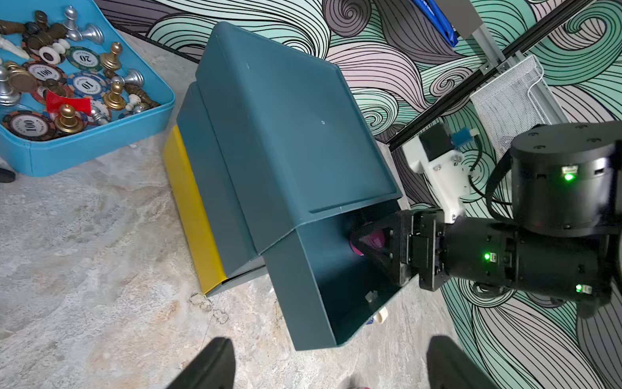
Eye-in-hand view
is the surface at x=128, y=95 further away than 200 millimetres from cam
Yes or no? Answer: yes
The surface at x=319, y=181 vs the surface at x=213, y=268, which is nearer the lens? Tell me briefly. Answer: The surface at x=319, y=181.
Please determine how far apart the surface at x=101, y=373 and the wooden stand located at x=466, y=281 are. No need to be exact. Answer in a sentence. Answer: I'd need a view that shows the wooden stand, and this one doesn't.
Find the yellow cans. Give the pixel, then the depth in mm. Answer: I'd need a view that shows the yellow cans, and this one doesn't.
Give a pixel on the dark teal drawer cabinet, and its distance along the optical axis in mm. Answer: x=284, y=120, 254 millimetres
